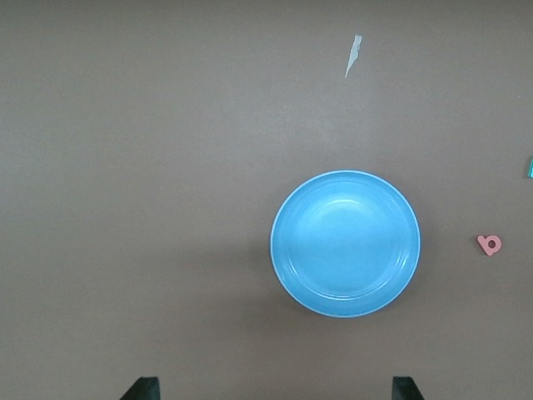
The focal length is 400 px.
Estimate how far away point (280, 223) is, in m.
0.52
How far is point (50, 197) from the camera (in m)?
0.54
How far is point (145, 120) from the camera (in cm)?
52.3
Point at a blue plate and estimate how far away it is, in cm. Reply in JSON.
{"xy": [345, 241], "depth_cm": 54.0}
